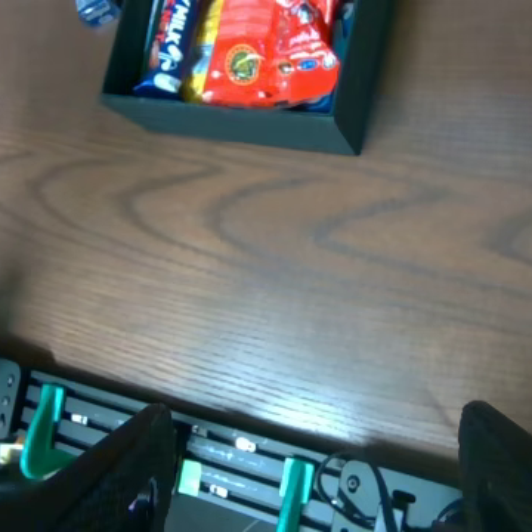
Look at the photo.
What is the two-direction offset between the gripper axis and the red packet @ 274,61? 2.8 centimeters to the left, then 6.1 centimeters up
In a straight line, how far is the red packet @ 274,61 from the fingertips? approx 31.3 centimeters
